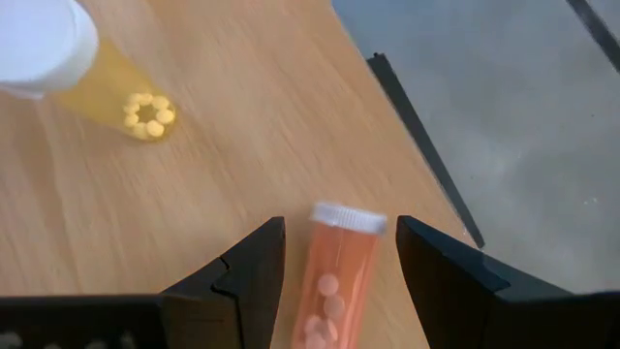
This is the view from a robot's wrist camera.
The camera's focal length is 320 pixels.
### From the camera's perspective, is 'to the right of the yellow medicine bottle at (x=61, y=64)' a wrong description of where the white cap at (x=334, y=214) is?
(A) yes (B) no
B

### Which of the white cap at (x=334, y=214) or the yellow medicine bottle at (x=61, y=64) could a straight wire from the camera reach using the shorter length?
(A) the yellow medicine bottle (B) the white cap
A

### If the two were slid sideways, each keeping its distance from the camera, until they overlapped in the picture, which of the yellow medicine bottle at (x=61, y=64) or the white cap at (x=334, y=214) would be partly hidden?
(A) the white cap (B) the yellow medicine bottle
A

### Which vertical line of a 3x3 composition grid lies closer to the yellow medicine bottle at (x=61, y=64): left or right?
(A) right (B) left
B

